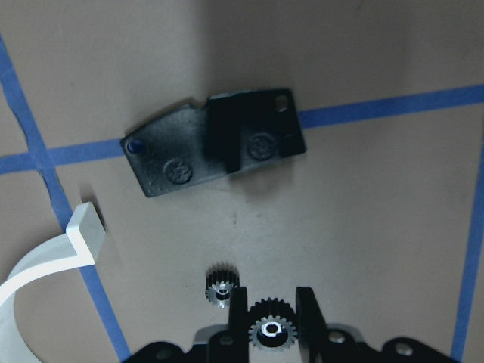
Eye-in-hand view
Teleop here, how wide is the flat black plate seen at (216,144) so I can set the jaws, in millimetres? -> 36 millimetres.
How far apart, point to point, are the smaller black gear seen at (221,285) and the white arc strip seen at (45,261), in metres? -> 0.095 metres.
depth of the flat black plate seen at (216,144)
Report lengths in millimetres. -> 171 millimetres.
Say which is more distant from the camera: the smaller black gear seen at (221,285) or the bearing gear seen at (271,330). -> The smaller black gear.
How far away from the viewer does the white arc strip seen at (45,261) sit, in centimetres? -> 18.1 centimetres.
